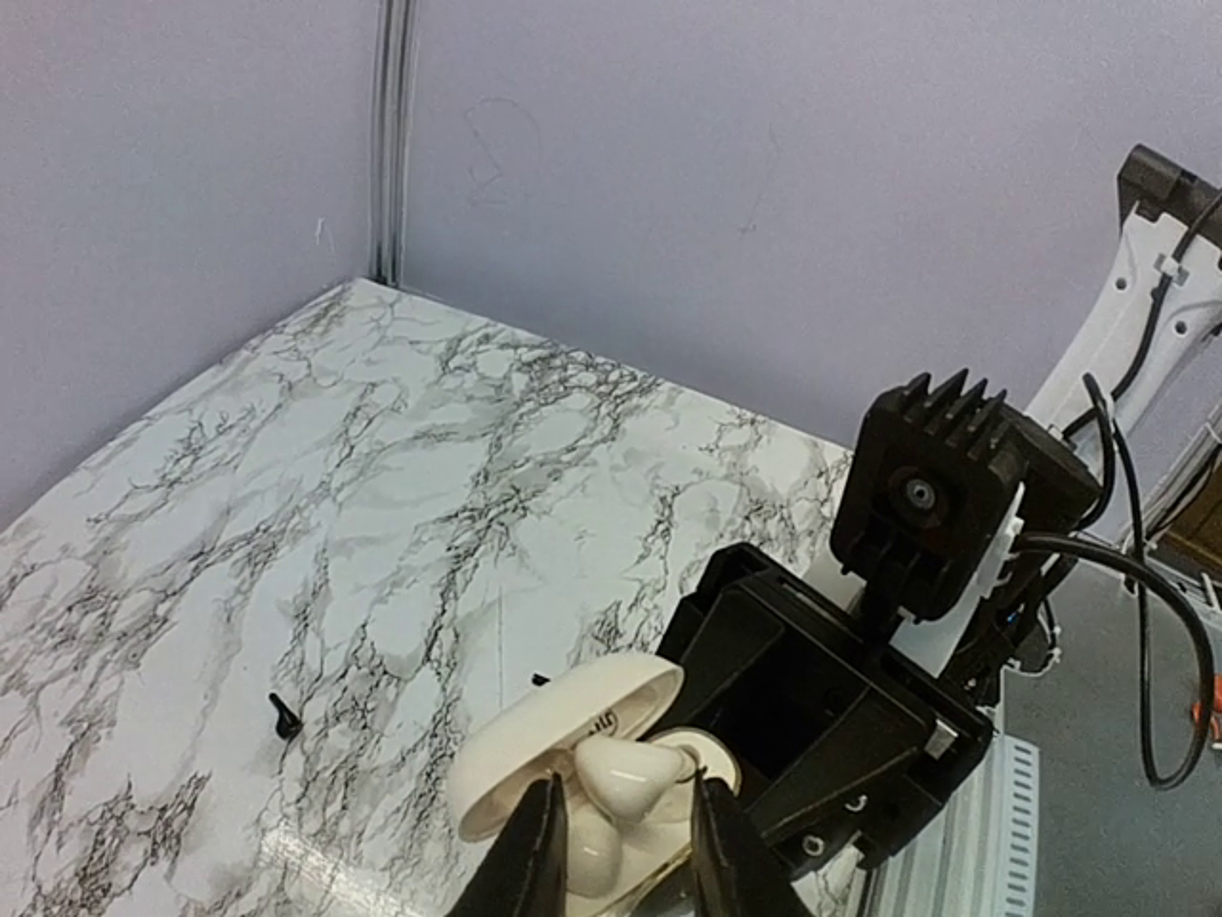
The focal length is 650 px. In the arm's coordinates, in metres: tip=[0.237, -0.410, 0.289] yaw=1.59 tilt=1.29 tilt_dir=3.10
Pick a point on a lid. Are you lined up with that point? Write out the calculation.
Lid: at (613, 696)
Spot straight below the gripper: (622, 817)
Offset right in the picture ≈ -0.003 m
Offset up in the picture ≈ 0.020 m
Picture right, in the arm's axes = (cos(yaw), sin(yaw)) = (cos(1.59), sin(1.59)) = (-0.019, 1.000)
Picture up, in the arm's axes = (-sin(yaw), cos(yaw)) = (-1.000, -0.019)
Move = offset right × picture right + offset up × picture up = -0.003 × (-0.019, 1.000) + 0.020 × (-1.000, -0.019) = (-0.020, -0.003) m
New position = tip + move = (0.237, -0.410) + (-0.020, -0.003) = (0.217, -0.413) m
Distance to move = √((-0.020)² + (-0.003)²) = 0.02022 m
Lined up (within 0.02 m)? 0.02022 ≥ 0.02, so no
